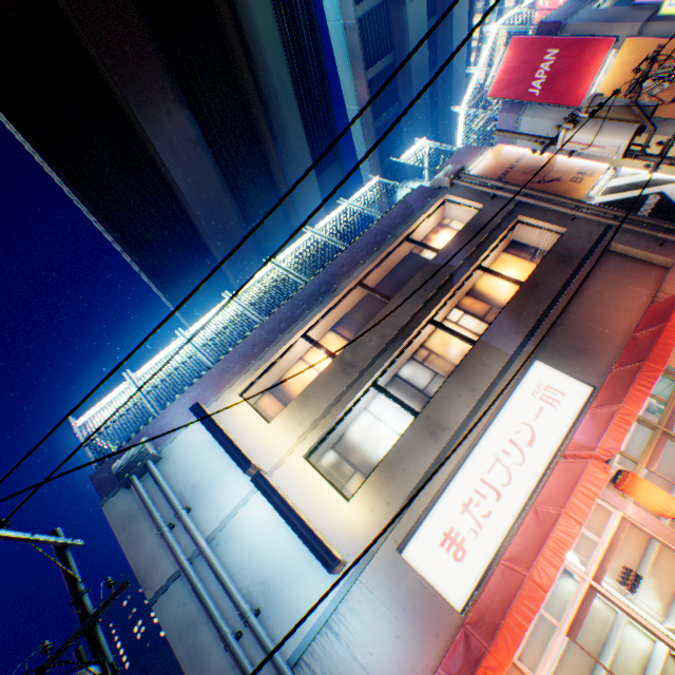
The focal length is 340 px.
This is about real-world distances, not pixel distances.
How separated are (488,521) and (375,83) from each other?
96.5 ft

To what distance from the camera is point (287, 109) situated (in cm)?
2083

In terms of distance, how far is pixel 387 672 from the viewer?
6086 mm

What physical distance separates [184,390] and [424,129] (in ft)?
99.2

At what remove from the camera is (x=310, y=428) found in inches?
357

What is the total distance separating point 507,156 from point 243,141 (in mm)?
15772

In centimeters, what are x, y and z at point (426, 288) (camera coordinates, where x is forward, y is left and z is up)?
(1113, -294, 162)

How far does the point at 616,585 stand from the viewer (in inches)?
297

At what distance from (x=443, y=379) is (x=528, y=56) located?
53.3ft

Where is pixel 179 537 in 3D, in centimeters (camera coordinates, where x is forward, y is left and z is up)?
(810, 378, -480)

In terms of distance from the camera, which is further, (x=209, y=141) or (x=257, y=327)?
(x=209, y=141)

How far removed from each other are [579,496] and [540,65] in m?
18.5

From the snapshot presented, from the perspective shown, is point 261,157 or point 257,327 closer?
point 257,327

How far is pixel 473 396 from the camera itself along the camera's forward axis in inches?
344

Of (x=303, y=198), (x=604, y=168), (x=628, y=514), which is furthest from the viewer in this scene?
(x=303, y=198)

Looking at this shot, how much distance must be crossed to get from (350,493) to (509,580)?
397 cm

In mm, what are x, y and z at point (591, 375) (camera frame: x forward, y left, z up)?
(8734, -6564, -996)

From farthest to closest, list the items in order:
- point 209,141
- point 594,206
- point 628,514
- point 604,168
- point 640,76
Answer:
point 209,141 > point 604,168 > point 594,206 > point 640,76 > point 628,514

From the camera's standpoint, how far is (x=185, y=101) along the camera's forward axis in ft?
55.0

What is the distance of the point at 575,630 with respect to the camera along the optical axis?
20.0ft

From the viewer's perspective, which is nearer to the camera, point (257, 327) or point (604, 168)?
point (257, 327)

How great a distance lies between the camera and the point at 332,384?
31.9 feet

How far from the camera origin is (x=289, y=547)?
7531mm
